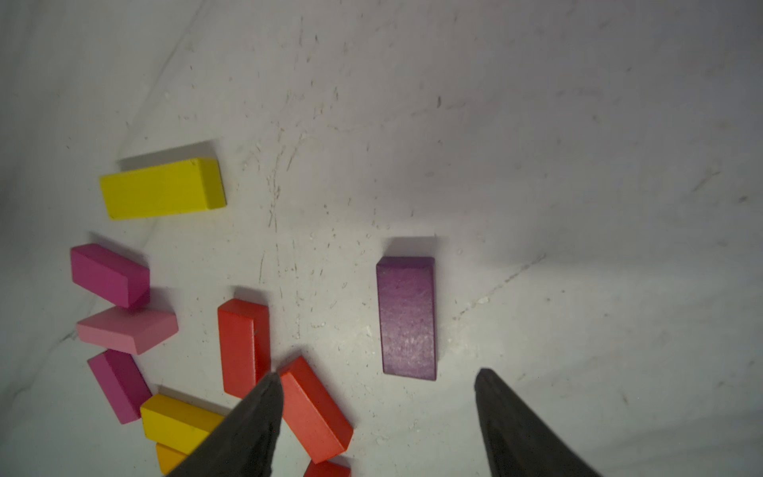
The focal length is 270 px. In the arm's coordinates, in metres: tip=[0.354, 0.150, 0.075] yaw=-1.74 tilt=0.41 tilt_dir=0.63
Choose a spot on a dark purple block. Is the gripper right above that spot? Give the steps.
Dark purple block: at (407, 318)
Spot straight below the gripper: (404, 323)
Error right in the picture ≈ 0.002 m
Error up in the picture ≈ 0.002 m
Picture right, in the arm's axes = (cos(yaw), sin(yaw)) = (cos(-1.74), sin(-1.74)) = (-0.168, -0.986)
Picture up, in the arm's axes = (-sin(yaw), cos(yaw)) = (0.986, -0.168)
Move = error right × picture right + error up × picture up = 0.002 × (-0.168, -0.986) + 0.002 × (0.986, -0.168) = (0.002, -0.002) m
New position = tip + move = (0.354, 0.150) + (0.002, -0.002) = (0.356, 0.148) m
Length of the move = √(0.002² + (-0.002)²) = 0.003 m
Lined up (within 0.02 m)? 0.003 < 0.02, so yes
